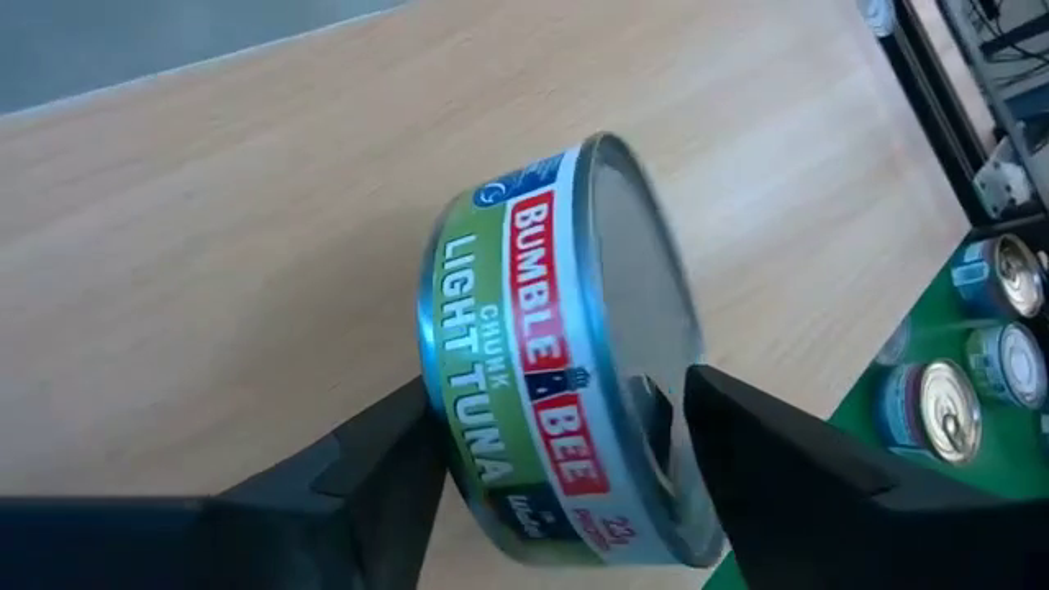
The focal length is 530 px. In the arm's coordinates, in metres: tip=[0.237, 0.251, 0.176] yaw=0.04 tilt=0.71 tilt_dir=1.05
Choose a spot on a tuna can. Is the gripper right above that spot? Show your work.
Tuna can: at (566, 336)
Where the gripper would land: (577, 392)
Error right in the image ≈ -0.018 m
Error up in the image ≈ 0.006 m
Image right, in the arm's axes = (cos(yaw), sin(yaw)) = (cos(0.04), sin(0.04)) = (0.999, 0.040)
Image up, in the arm's axes = (-sin(yaw), cos(yaw)) = (-0.040, 0.999)
Move = error right · image right + error up · image up = -0.018 · (0.999, 0.040) + 0.006 · (-0.040, 0.999) = (-0.018, 0.005) m
New position = tip + move = (0.237, 0.251) + (-0.018, 0.005) = (0.219, 0.256) m
Distance to move = √((-0.018)² + 0.005²) = 0.019 m
Lined up (within 0.02 m)? 0.019 < 0.02, so yes
